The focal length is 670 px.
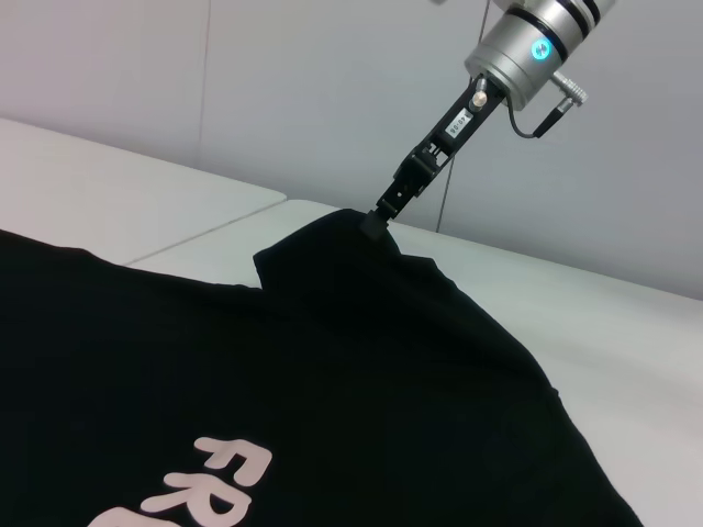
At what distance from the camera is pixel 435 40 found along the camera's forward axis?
2.772 ft

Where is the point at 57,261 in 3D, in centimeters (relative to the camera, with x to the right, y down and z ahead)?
(-25.0, -0.5, 59.1)

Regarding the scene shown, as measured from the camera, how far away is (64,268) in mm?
580

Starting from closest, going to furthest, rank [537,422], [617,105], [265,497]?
1. [265,497]
2. [537,422]
3. [617,105]

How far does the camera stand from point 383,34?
0.86 m

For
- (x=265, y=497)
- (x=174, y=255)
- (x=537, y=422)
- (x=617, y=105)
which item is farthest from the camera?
(x=617, y=105)

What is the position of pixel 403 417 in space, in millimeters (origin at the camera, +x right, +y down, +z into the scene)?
(39, 98, 438)

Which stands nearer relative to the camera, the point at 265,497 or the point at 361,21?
the point at 265,497

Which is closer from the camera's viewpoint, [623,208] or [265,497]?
[265,497]

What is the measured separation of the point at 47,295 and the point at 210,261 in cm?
16.4

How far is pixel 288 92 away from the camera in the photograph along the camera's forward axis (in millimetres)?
924

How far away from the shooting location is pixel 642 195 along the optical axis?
0.82 metres

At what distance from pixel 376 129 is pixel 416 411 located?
0.54m

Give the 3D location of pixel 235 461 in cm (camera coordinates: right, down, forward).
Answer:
(-6.0, 10.8, 37.2)

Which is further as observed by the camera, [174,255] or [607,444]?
[174,255]

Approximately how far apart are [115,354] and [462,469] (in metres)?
0.24

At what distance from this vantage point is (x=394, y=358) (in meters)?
0.51

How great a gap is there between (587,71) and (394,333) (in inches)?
18.03

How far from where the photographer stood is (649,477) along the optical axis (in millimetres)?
428

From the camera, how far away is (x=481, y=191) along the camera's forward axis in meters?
0.89

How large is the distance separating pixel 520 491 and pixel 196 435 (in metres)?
0.19

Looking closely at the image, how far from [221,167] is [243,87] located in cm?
12.3

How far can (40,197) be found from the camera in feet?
2.46
